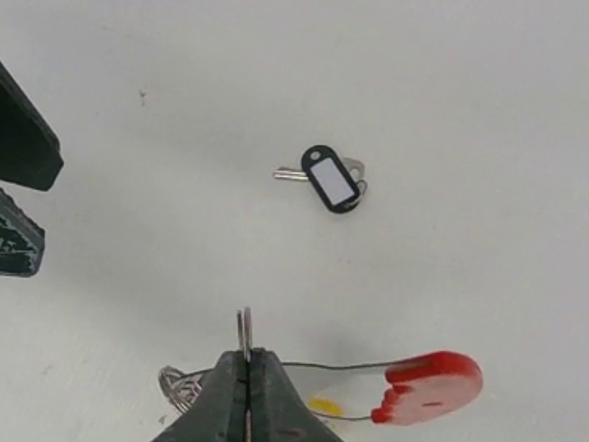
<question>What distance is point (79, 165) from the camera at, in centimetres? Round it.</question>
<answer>44 cm.</answer>
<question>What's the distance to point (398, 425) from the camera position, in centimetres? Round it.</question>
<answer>36 cm.</answer>
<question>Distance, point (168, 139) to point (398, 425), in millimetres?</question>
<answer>223 mm.</answer>
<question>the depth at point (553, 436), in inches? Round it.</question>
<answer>14 in.</answer>
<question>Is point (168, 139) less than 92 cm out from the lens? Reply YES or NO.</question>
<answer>YES.</answer>
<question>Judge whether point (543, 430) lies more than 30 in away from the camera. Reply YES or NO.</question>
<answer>NO.</answer>
